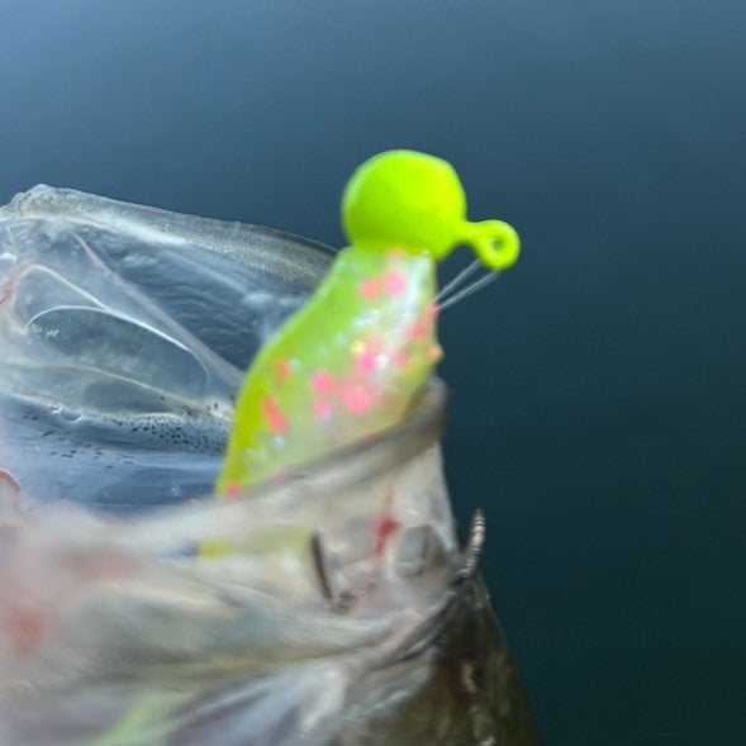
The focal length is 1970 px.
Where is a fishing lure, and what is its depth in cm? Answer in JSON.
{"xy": [361, 321], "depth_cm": 11.6}
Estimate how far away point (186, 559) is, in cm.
9.9
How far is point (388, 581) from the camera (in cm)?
11.0
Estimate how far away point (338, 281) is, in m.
0.118
